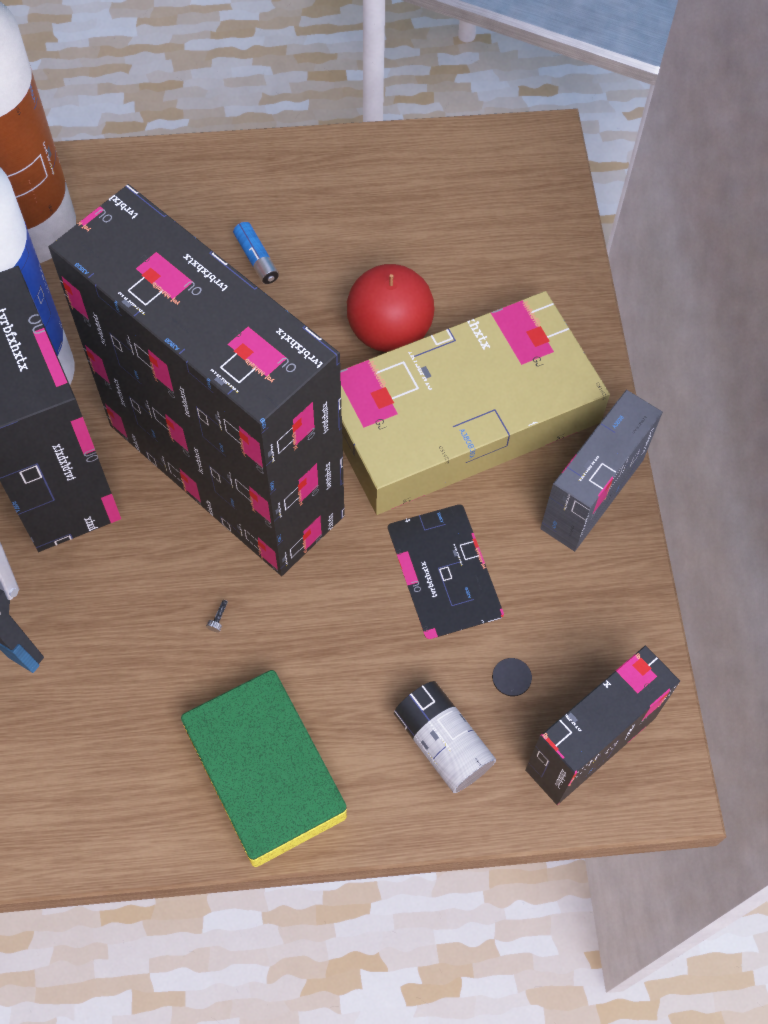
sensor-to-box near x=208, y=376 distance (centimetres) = 70.6
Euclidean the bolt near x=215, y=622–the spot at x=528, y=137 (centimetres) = 46.5
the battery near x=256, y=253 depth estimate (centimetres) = 97.4
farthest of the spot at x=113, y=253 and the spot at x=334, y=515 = spot at x=334, y=515
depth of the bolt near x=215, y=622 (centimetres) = 85.4
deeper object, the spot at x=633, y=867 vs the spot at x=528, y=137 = spot at x=633, y=867
